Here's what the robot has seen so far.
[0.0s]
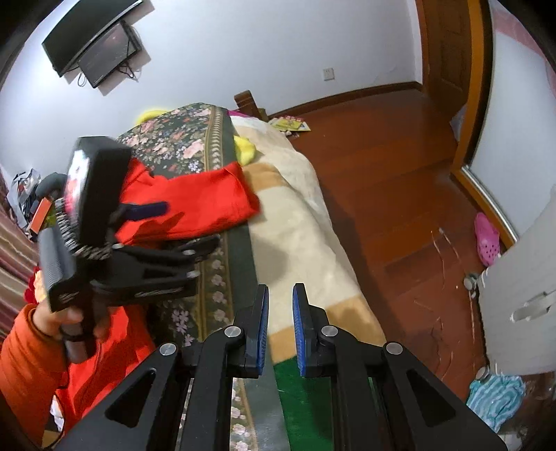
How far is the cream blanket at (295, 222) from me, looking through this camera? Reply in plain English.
I'd say 25.3 cm.

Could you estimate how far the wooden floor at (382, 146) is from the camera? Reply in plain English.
About 100.5 cm.

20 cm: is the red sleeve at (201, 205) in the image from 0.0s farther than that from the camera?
yes

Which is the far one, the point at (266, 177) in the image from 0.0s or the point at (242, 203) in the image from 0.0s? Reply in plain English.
The point at (266, 177) in the image from 0.0s is further away.

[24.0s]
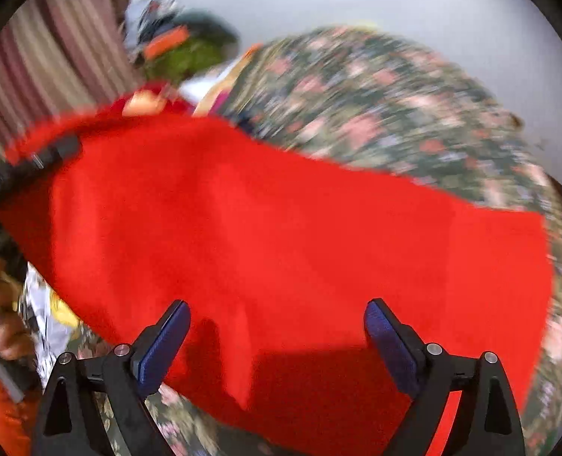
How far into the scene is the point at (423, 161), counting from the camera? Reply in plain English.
Roughly 20.9 cm.

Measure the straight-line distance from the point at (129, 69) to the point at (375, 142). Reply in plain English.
My estimate is 185.2 cm.

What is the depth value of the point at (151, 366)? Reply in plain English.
6.3 cm from the camera.

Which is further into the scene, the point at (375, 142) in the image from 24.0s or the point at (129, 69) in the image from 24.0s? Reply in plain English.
The point at (129, 69) in the image from 24.0s, I'd say.

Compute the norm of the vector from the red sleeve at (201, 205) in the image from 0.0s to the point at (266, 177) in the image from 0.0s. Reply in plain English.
Roughly 10.0 cm.

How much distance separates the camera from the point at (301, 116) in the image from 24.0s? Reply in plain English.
I'd estimate 32.9 cm.

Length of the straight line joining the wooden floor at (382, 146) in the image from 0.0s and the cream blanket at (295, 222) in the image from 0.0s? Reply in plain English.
They're about 103.9 cm apart.

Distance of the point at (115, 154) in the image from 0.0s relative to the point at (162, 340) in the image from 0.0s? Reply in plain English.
About 19.1 cm, straight-line.

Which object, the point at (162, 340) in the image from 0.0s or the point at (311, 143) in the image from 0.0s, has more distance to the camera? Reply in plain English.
That's the point at (311, 143) in the image from 0.0s.

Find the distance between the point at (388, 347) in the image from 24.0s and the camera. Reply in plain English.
I'd estimate 8.3 cm.

